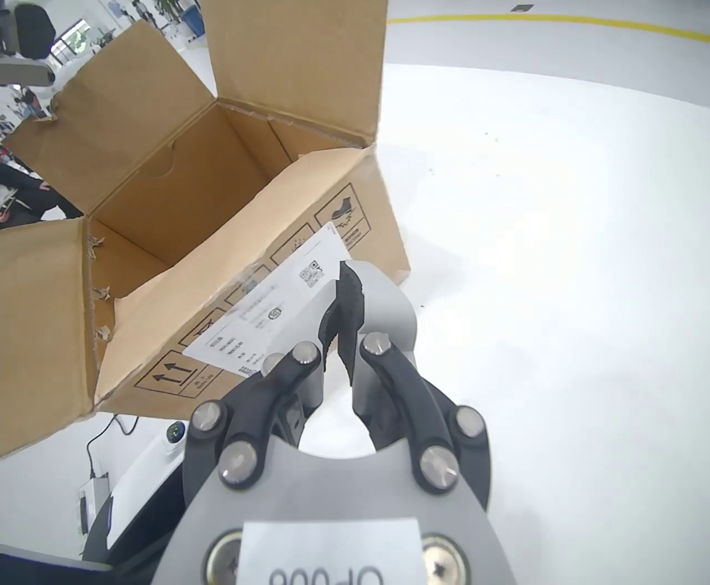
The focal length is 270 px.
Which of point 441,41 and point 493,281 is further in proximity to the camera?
point 441,41

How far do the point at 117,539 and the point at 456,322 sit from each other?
2.816 feet

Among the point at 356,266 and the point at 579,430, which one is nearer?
the point at 356,266

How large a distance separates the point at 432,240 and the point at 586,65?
175.3 centimetres

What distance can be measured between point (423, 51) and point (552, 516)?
239.4 centimetres

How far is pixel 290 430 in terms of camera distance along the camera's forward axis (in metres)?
0.078

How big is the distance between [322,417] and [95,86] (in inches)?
17.91

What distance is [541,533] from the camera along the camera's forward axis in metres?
0.165

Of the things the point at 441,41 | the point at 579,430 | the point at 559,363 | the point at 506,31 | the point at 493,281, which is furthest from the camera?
the point at 441,41

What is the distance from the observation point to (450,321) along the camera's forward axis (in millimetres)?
257

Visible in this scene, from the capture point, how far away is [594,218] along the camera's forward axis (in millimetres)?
244

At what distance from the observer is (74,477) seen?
1.100 metres

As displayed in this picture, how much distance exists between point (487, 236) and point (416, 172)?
143 mm

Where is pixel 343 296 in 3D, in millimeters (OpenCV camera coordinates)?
(0, 5, 112)

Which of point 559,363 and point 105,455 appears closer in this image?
point 559,363

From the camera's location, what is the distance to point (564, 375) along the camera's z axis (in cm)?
20.2

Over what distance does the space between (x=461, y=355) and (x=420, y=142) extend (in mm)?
318

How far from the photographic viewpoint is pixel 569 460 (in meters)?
0.178

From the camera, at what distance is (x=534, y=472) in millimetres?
183

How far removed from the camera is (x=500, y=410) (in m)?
0.209

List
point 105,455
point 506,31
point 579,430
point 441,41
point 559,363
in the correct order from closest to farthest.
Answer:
point 579,430 < point 559,363 < point 105,455 < point 506,31 < point 441,41

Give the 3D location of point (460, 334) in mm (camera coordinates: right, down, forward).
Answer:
(112, 46, 248)

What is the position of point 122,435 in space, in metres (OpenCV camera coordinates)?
(-0.947, 0.647, 1.112)
